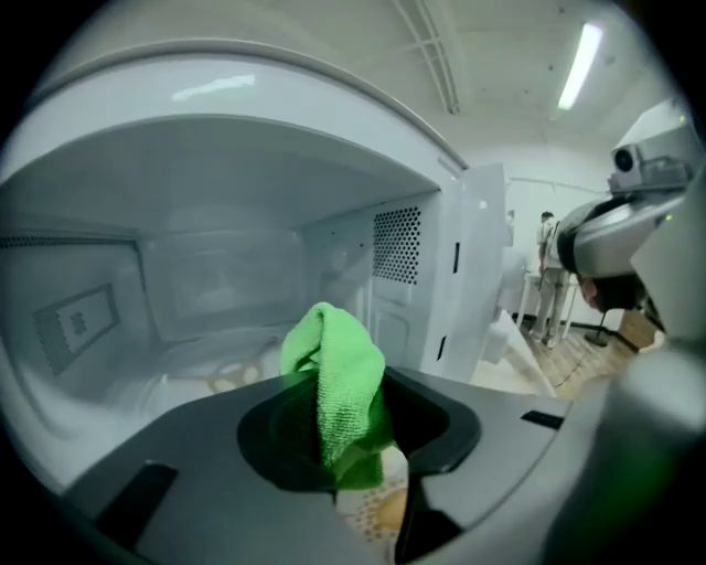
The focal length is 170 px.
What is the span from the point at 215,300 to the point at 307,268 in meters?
0.181

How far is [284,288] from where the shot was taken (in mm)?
319

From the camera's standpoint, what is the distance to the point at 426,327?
119mm

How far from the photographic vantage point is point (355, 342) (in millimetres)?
85

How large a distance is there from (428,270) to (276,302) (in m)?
0.295

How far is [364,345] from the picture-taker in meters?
0.087

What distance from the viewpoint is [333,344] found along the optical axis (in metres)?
0.082

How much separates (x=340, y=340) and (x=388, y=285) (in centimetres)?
7.7

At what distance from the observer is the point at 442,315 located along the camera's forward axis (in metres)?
0.125

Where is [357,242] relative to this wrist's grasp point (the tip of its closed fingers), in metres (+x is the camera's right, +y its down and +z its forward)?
(-0.005, -0.097, 0.063)

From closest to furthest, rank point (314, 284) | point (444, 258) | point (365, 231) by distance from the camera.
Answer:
point (444, 258), point (365, 231), point (314, 284)

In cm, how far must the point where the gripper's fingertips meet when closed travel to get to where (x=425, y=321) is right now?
5.2

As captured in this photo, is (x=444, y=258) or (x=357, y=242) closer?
(x=444, y=258)

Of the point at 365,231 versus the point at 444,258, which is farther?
the point at 365,231

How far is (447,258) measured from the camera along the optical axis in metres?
0.112

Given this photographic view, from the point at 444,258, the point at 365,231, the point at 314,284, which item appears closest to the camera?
the point at 444,258

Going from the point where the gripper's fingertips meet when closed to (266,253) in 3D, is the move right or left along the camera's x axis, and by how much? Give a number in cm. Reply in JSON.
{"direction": "left", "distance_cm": 17.3}

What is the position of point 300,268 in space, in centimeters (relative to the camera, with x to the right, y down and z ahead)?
(-10.9, -2.9, 32.3)

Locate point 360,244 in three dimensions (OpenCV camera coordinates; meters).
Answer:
(0.005, -0.040, 0.170)

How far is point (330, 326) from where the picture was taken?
85 mm

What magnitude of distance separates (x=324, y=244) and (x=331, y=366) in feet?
0.611

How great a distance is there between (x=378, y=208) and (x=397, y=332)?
114 millimetres

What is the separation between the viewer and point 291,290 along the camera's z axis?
0.328 m

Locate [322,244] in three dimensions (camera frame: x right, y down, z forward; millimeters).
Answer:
(-48, -58, 241)

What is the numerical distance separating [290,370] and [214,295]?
265mm

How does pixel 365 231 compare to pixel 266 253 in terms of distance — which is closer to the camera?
pixel 365 231
